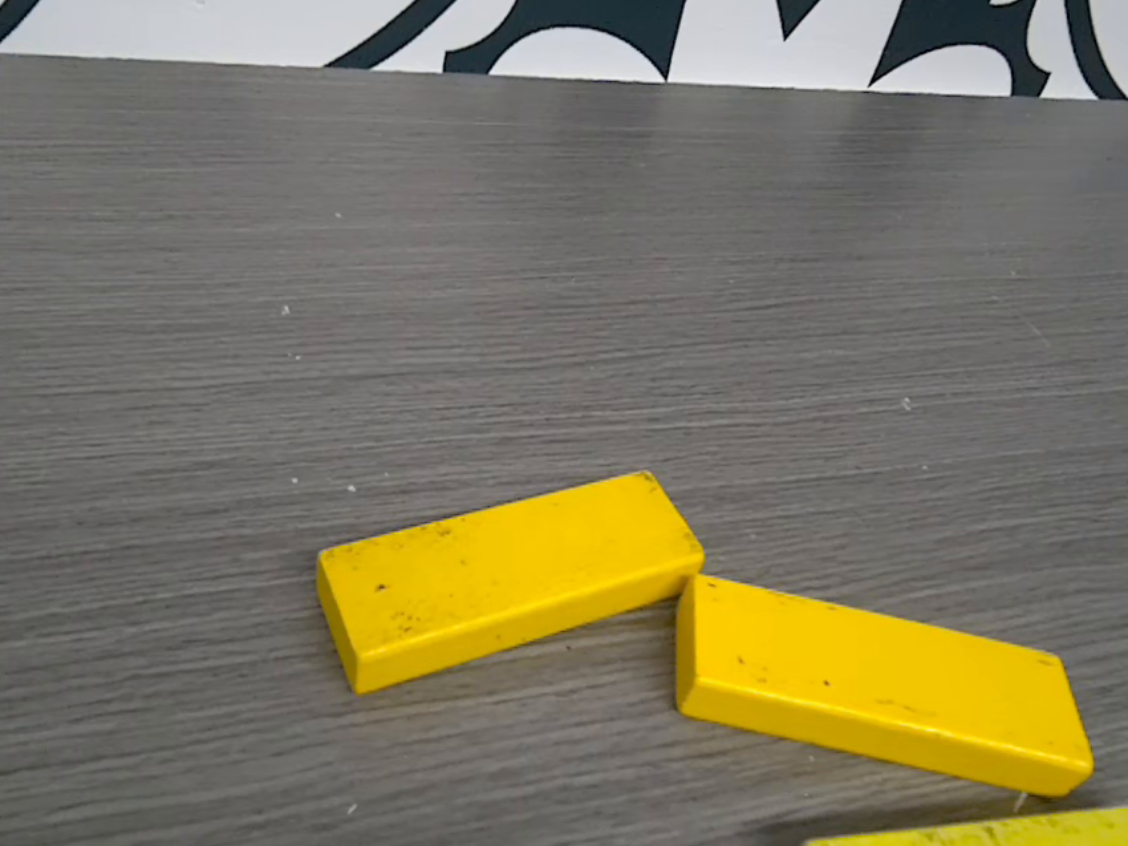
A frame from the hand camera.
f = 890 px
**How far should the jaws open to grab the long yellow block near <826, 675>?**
The true width of the long yellow block near <826, 675> is 3.3cm.

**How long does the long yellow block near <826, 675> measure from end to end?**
In real life, the long yellow block near <826, 675> is about 9.3cm long.

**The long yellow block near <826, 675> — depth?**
Relative to the camera, the long yellow block near <826, 675> sits at a depth of 20.0cm.

